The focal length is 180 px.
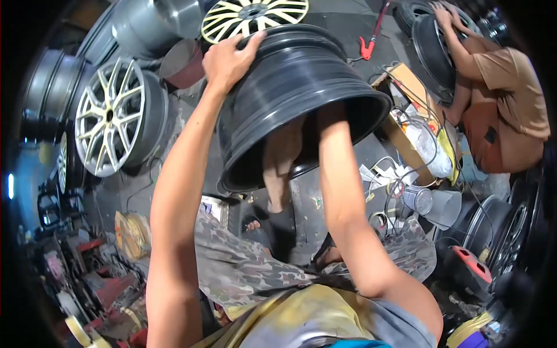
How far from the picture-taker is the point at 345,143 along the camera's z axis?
0.327 meters

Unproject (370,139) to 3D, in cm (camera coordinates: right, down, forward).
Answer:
(36.4, -17.6, 67.0)

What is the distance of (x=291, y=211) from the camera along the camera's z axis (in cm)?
72.2

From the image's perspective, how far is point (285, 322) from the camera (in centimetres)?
17.8

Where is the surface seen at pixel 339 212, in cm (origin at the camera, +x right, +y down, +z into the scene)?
(10.5, 5.8, 31.9)

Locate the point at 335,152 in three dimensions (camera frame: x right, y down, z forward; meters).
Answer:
(0.100, -0.054, 0.327)

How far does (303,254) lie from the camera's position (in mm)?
738

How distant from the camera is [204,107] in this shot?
0.241 m

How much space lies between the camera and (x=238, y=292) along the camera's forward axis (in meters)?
0.347

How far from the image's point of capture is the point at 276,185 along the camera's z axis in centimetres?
54.1

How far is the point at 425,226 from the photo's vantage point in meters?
0.626

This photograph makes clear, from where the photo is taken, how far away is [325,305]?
0.642ft
